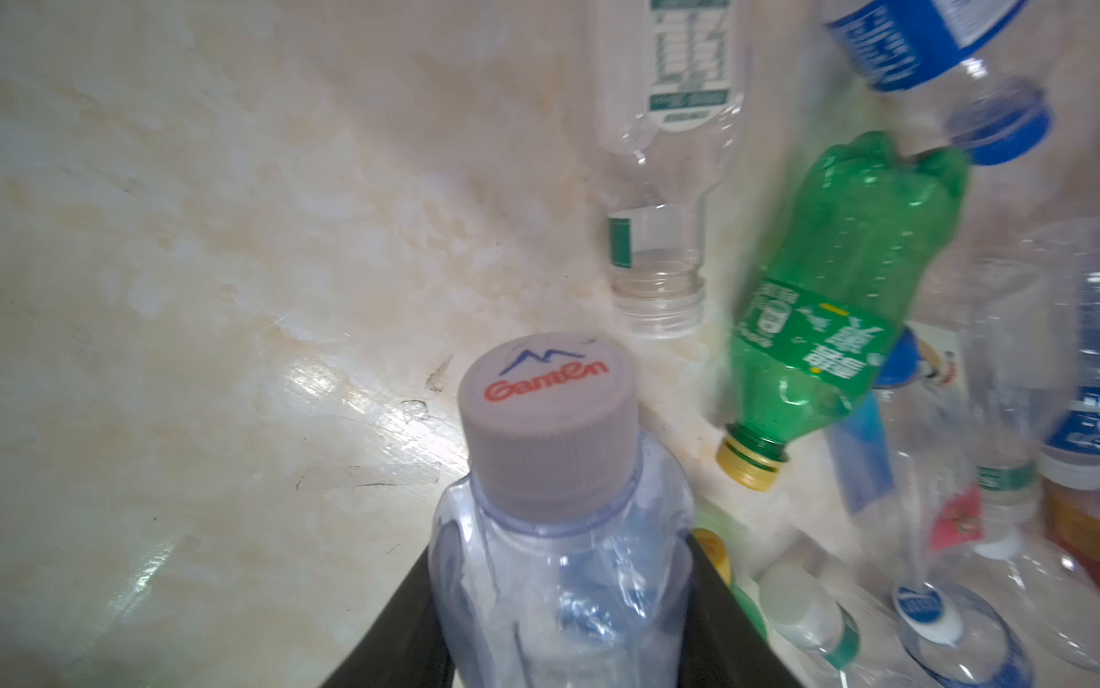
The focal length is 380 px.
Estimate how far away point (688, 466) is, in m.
0.237
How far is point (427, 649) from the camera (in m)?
0.058
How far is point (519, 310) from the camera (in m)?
0.192
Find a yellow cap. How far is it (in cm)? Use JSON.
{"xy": [746, 464], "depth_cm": 19.9}
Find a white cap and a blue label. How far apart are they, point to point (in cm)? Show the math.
White cap: at (800, 608), depth ≈ 24.0 cm
Blue label: at (903, 41), depth ≈ 15.5 cm
Offset across the image ≈ 27.2 cm
Depth offset = 24.0 − 15.5 = 8.5 cm
Distance = √(offset across the image² + depth offset²) = √(27.2² + 8.5²) = 28.5 cm
